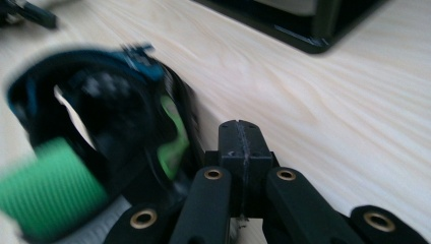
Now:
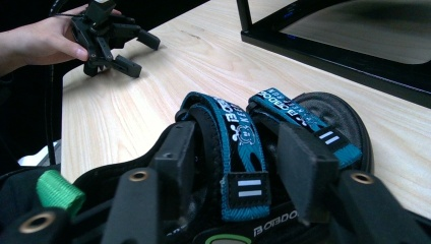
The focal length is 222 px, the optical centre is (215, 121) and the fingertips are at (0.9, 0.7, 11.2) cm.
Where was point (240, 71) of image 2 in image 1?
[162, 23]
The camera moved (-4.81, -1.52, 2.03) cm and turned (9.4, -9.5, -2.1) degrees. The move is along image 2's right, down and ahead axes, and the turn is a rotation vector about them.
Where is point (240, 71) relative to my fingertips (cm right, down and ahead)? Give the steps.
In image 1: (162, 23)
Lens distortion: small
Corrected for the turn = (162, 23) rotated by (-9.4, 9.5, 2.1) degrees = (204, 65)
Parallax in x = 204 - 240 = -36 px
Pixels from centre = 204 - 215 = -11 px
Depth = (focal length * move right - pixels from centre * move ahead) / parallax = (222 * (-4.81) - (-11) * 2.03) / (-36) = (-1067.82 - (-22.33)) / (-36) = -1045.49 / (-36) = 29.0 cm
Right of the camera = (x - centre x) * depth / focal length = (240 - 215) * 29.0 / 222 = 3.3 cm
Down from the camera = (y - centre y) * depth / focal length = (71 - 121) * 29.0 / 222 = -6.5 cm
From the fingertips = (right, down, depth) - fingertips = (3.3, -6.5, 29.0) - (0.9, 0.7, 11.2) = (2.4, -7.2, 17.8) cm
Between the fingers? no
